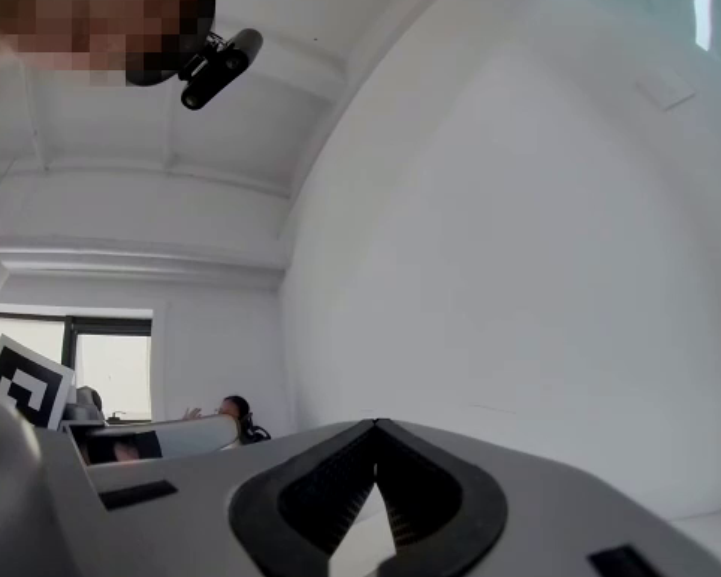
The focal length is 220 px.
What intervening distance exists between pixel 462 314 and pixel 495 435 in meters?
0.273

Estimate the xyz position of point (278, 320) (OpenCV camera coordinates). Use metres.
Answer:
(-0.714, 0.273, 1.909)

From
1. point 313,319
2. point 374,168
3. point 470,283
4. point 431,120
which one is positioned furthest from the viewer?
point 313,319

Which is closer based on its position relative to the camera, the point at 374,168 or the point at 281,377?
the point at 374,168

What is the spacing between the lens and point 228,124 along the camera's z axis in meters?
1.758

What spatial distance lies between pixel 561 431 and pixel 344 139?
1.427 meters

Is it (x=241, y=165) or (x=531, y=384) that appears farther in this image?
(x=241, y=165)

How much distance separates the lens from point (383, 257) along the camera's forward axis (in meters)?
0.743

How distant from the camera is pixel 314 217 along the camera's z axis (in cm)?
135.6

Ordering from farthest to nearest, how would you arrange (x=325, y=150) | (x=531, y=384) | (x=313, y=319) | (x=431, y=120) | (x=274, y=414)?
(x=274, y=414), (x=325, y=150), (x=313, y=319), (x=431, y=120), (x=531, y=384)

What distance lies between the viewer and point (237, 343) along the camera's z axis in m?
1.663

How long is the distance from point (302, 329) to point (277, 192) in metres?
1.775

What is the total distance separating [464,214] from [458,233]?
0.049 m

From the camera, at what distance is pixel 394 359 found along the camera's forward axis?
650 millimetres

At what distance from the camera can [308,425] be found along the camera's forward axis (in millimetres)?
1208

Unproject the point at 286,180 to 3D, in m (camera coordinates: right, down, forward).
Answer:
(-0.863, -1.268, 2.486)

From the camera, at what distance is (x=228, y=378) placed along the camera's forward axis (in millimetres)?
1519

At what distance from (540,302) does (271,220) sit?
2.373 m

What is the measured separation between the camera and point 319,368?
1112 mm

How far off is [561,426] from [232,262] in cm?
187.3

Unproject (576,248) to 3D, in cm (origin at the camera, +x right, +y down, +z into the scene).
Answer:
(36.4, -7.7, 29.1)

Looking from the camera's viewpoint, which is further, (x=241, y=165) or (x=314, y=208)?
(x=241, y=165)

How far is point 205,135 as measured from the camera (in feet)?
5.815
